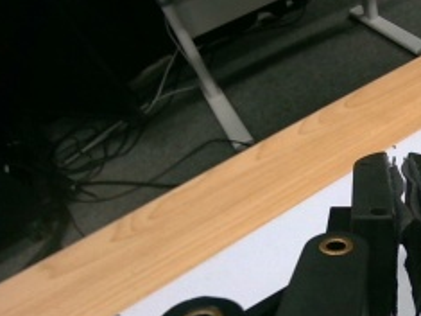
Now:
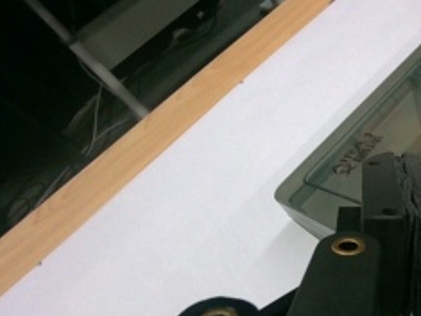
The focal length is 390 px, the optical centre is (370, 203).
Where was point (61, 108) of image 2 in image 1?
[134, 61]
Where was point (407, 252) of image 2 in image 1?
on the gripper
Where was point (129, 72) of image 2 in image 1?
[207, 42]
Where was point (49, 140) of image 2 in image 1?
[116, 92]
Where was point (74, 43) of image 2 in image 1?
[167, 6]
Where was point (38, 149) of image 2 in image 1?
[103, 98]
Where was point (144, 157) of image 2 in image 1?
[253, 196]
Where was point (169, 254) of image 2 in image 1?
out of view
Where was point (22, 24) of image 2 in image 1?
out of view
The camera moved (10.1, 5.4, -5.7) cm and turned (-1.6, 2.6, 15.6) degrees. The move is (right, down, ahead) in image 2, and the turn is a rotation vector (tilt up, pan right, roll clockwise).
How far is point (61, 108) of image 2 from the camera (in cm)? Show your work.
Match in image 1: (134, 61)
Lens distortion: small
Corrected for the turn = (134, 61) rotated by (1.6, -2.6, -15.6) degrees = (75, 118)
Parallax in x = 75 − 61 = 14 px
Pixels from centre = 75 − 370 = -295 px
Depth = (focal length × move right − pixels from centre × move ahead) ÷ parallax = (390 × 10.1 − (-295) × (-5.7)) ÷ 14 = (3939 − 1681.5) ÷ 14 = 2257.5 ÷ 14 = 161.2 cm
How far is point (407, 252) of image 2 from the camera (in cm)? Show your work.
Match in image 1: it moves with the camera, so can't triangulate
Estimated depth ≈ 8.8 cm
